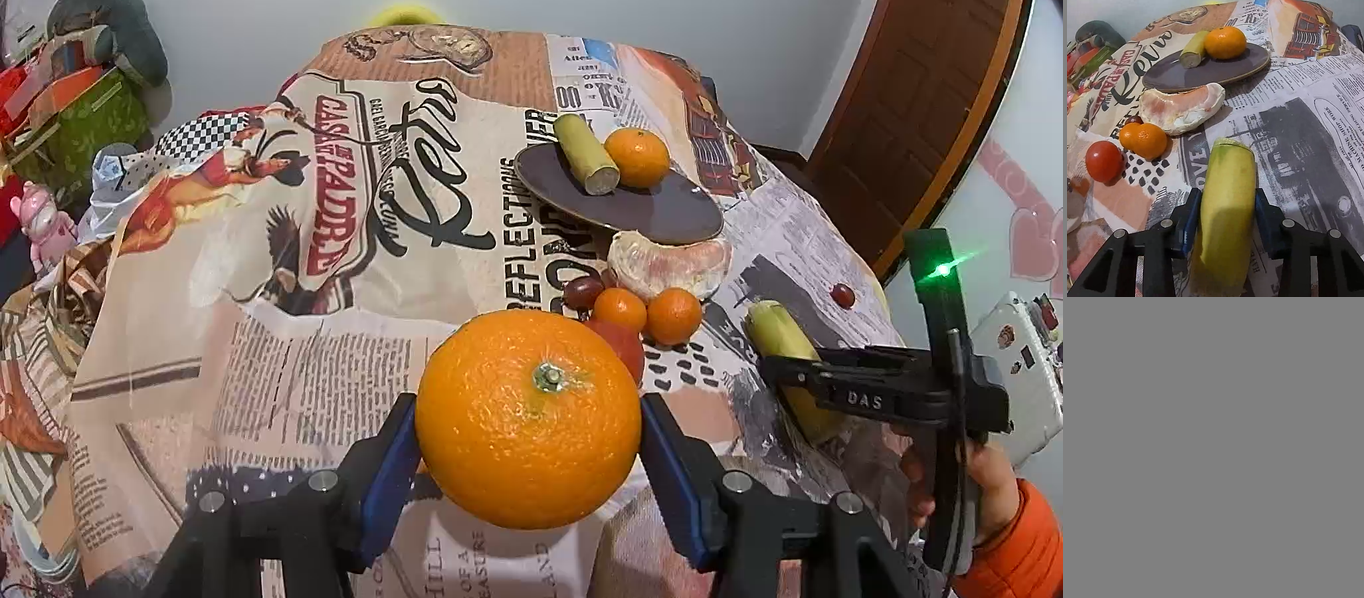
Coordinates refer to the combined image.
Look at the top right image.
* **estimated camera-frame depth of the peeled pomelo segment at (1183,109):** 15 cm
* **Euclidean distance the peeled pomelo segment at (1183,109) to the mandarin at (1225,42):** 14 cm
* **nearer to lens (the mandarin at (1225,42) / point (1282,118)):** point (1282,118)
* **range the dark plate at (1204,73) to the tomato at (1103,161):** 18 cm
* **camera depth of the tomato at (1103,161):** 14 cm
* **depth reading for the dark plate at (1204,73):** 22 cm
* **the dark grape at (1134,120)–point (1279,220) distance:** 19 cm
